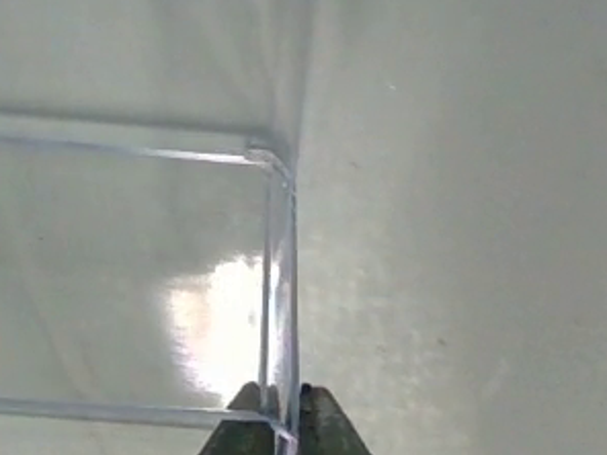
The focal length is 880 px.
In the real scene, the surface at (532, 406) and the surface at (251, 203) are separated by 9.3 centimeters, point to point.
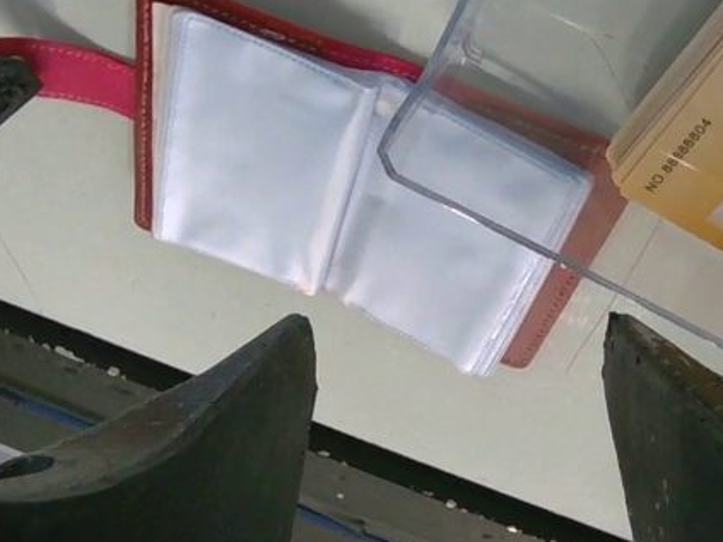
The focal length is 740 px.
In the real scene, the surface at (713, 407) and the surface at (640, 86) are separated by 12.7 centimeters, point to point.
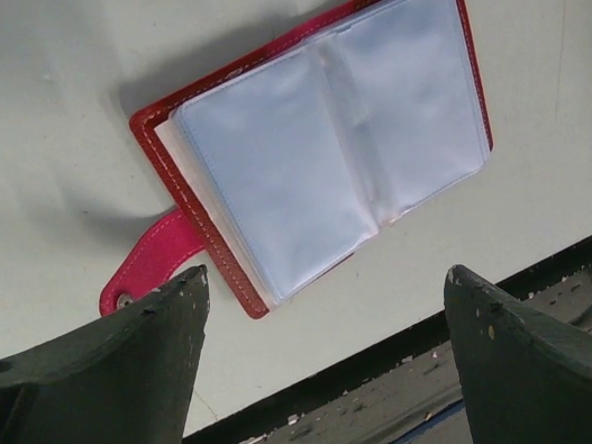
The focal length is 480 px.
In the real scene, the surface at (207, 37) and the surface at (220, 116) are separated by 3.1 centimeters, point to point.
